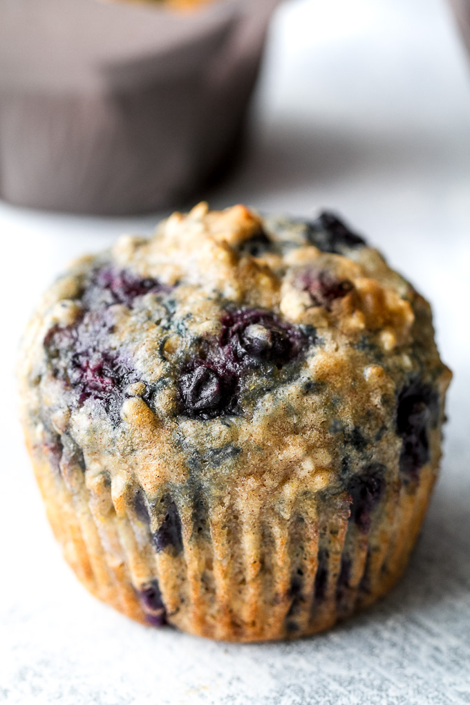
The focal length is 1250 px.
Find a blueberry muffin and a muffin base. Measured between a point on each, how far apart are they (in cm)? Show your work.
Blueberry muffin: at (233, 422), depth ≈ 19.1 cm
Muffin base: at (236, 560), depth ≈ 20.0 cm
Offset in the image plane ≈ 2.2 cm
Depth offset = 20.0 - 19.1 = 0.9 cm
Total distance = √(offset in the image plane² + depth offset²) = √(2.2² + 0.9²) = 2.4 cm
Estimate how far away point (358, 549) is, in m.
0.20
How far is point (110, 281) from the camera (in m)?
0.21
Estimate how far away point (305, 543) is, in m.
0.20
